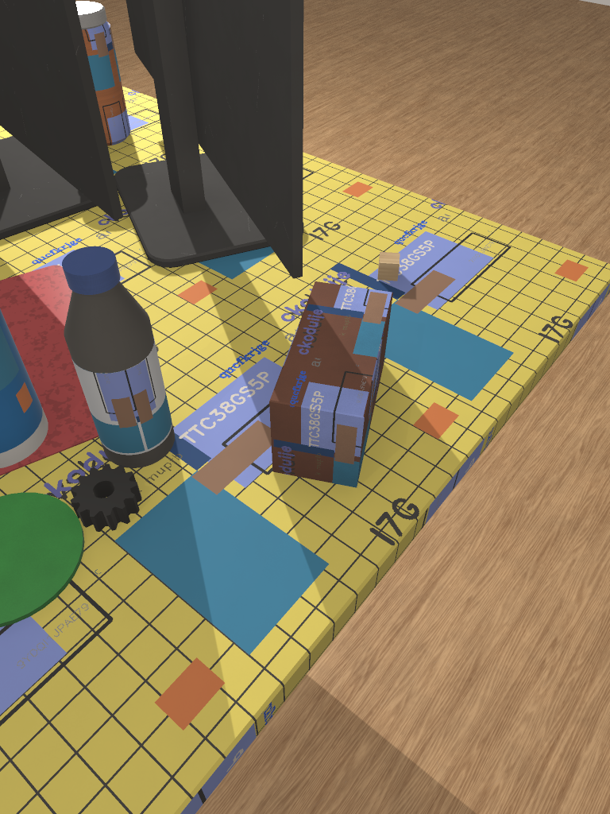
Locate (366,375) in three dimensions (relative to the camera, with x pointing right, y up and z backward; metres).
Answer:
(0.041, 0.021, -0.419)

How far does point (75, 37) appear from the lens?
422 millimetres

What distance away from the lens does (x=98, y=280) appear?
35.5cm

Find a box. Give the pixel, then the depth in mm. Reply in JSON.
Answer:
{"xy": [330, 384], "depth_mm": 413}

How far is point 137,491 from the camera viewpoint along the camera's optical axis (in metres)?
0.430

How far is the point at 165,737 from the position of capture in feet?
1.095

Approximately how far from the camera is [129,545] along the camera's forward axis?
1.356 ft

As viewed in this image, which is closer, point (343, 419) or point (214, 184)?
point (343, 419)

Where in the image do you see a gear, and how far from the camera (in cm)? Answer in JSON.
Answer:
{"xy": [101, 489], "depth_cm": 43.2}

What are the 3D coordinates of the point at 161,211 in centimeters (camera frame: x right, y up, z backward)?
(-15.7, 21.3, -69.0)

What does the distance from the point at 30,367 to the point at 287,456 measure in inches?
9.65

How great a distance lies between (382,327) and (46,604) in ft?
0.937

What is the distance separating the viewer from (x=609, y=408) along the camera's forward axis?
146.2cm

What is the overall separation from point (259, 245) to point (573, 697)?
0.873m

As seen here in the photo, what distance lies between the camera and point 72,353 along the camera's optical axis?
0.387m

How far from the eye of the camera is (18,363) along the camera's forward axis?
43.1 cm

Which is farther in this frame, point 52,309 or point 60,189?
point 60,189

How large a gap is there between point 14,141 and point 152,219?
0.921 feet
